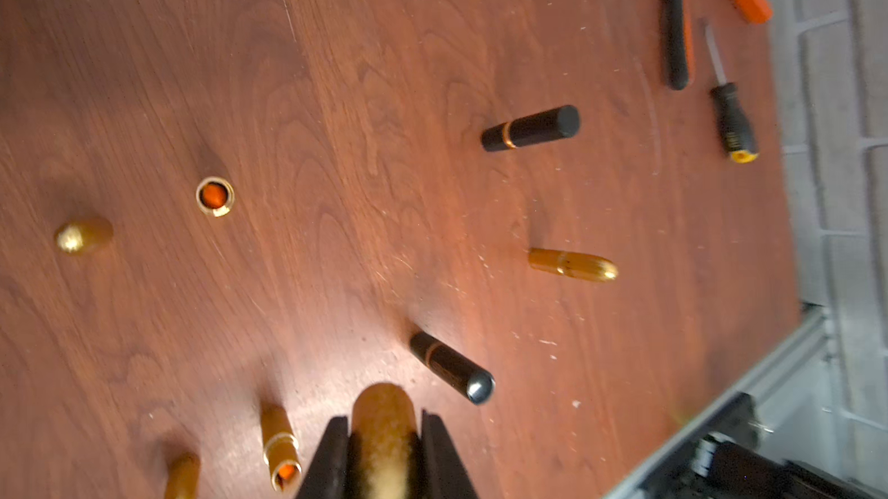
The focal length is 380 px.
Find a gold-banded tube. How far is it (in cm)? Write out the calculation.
Location: (574, 264)
Endpoints: (528, 257), (618, 272)
Apparent span = sqrt((618 - 528)^2 + (272 - 257)^2) = 91 px
Real span: about 7.2 cm
Distance = focal length * real span / apparent span = 380 * 7.2 / 91 = 30.1 cm
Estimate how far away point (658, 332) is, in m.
0.423
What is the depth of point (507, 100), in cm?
33.0
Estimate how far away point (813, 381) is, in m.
0.559
